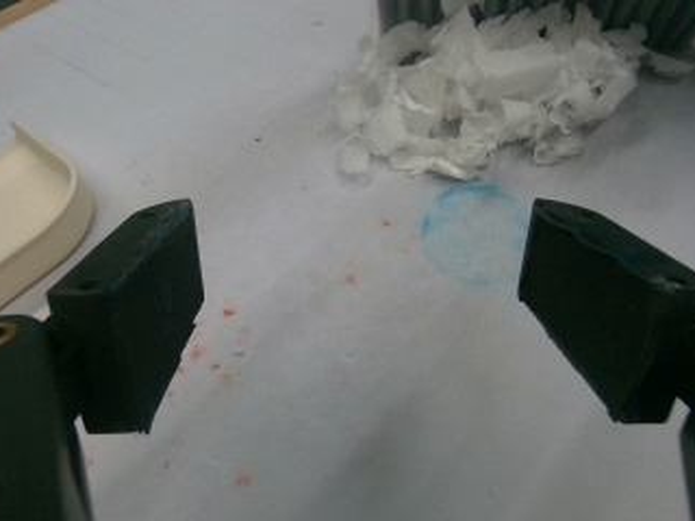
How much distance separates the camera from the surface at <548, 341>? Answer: Close to 15 cm.
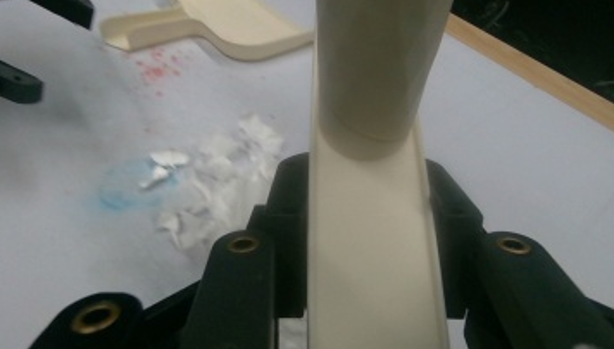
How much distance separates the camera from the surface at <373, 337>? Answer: Close to 7 cm.
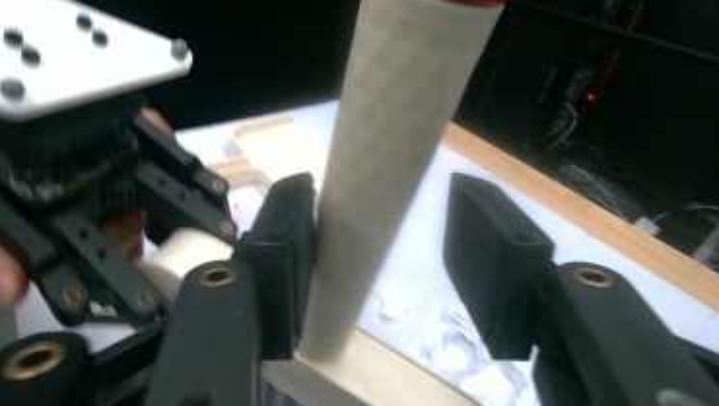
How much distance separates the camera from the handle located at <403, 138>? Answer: Close to 8 cm.
